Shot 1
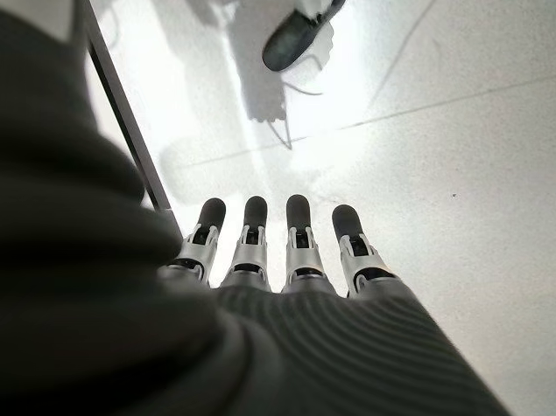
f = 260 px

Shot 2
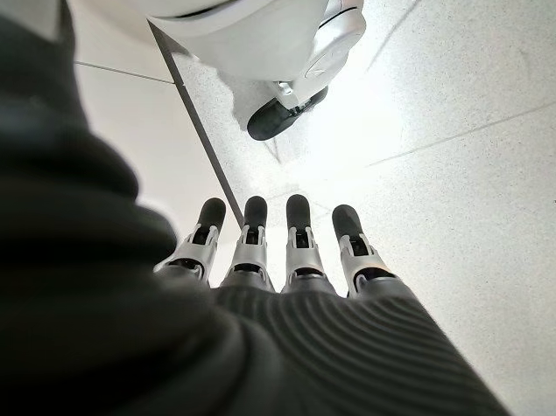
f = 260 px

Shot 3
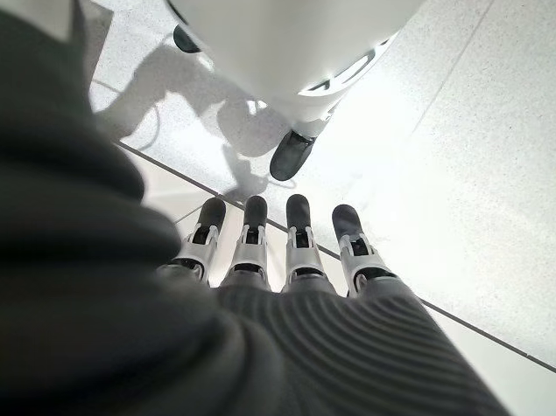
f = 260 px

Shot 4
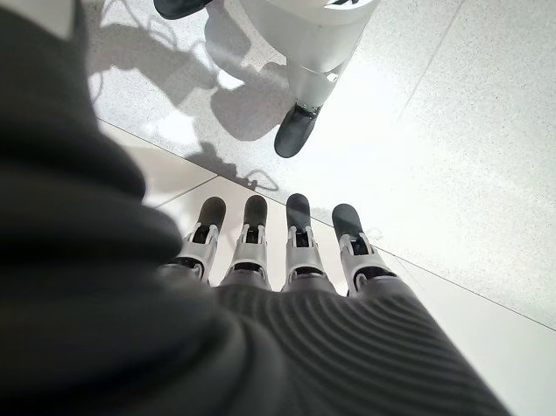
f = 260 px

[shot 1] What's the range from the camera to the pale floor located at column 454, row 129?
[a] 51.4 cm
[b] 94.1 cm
a
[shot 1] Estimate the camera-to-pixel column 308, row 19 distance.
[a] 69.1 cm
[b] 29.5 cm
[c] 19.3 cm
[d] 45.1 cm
d
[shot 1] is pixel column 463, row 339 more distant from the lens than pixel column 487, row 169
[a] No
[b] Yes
b
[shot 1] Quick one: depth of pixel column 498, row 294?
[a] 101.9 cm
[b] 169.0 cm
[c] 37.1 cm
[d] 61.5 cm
d
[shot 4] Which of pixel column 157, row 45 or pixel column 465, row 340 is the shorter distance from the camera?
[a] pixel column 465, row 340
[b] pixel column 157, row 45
a
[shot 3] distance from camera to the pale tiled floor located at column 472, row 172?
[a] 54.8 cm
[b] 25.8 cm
a
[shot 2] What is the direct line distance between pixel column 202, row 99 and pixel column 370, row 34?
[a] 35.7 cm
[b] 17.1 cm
a
